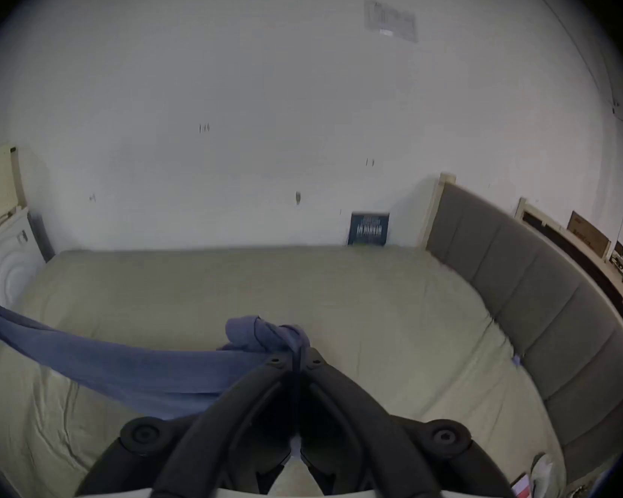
### Checking: how far is the point at x=424, y=370 from my camera right now in inches?
14.5 in

### Distance between the point at x=246, y=395 and the point at x=255, y=115 please
In inches, please.
30.2 in

### Does the point at x=178, y=270 fall at a range of less than 20 in from the camera? Reply YES or NO.
NO

### Which of the point at x=337, y=131 and the point at x=246, y=395 is at the front, depth-wise?
the point at x=246, y=395

### Camera-to-point at x=171, y=108 range in inches?
21.1 in

